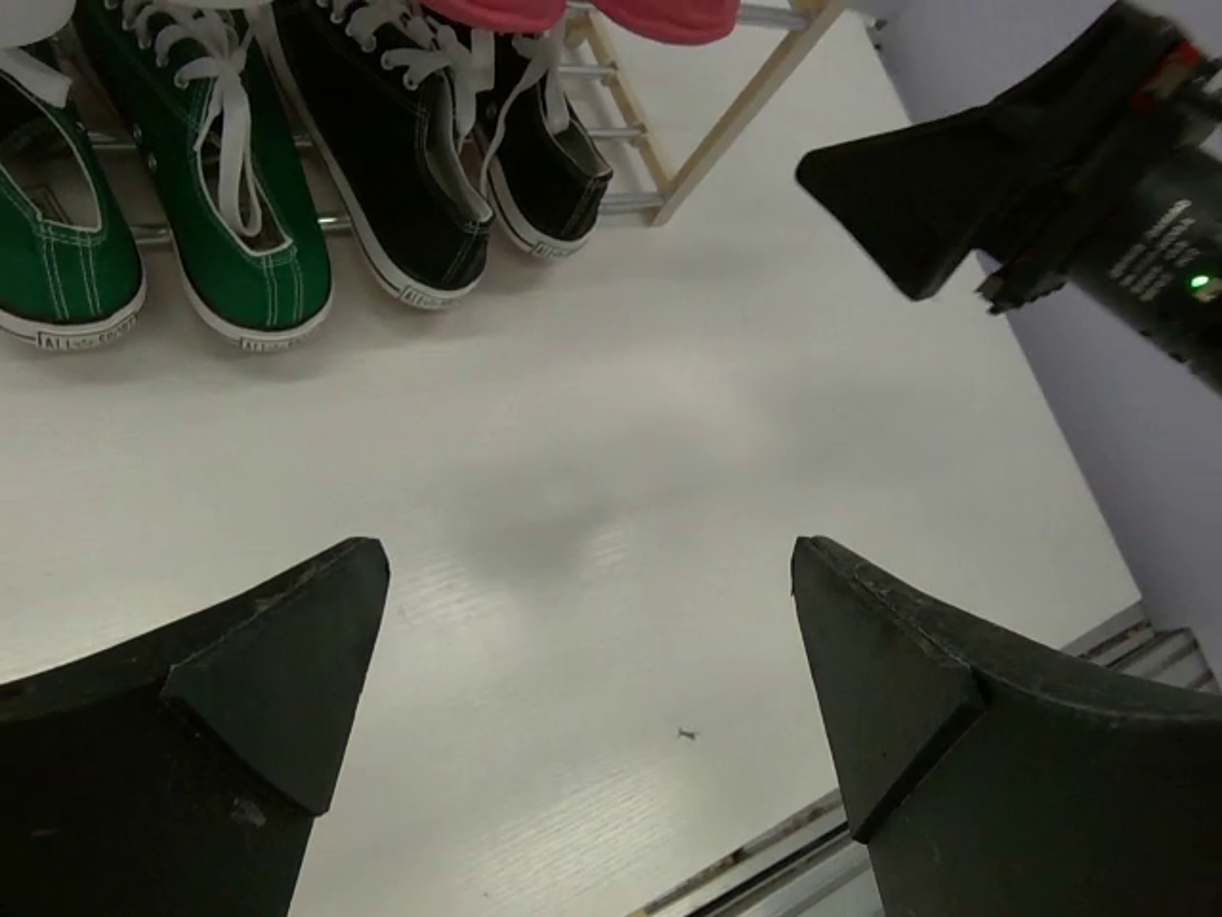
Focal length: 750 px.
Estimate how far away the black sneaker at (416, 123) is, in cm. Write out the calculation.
True size ≈ 9.0 cm
Edge pixels: (331, 167), (474, 95)
Size in the image = √((474 − 331)² + (167 − 95)²) = 160 px
Depth = focal length × true size ÷ size in the image = 750 × 9.0 ÷ 160 = 42.2 cm
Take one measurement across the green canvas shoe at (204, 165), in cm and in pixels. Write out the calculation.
True size ≈ 7.3 cm
Edge pixels: (156, 186), (289, 129)
Size in the image = √((289 − 156)² + (186 − 129)²) = 145 px
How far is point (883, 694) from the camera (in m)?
0.103
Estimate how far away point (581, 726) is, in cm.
41.8
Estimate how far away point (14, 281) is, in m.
0.297
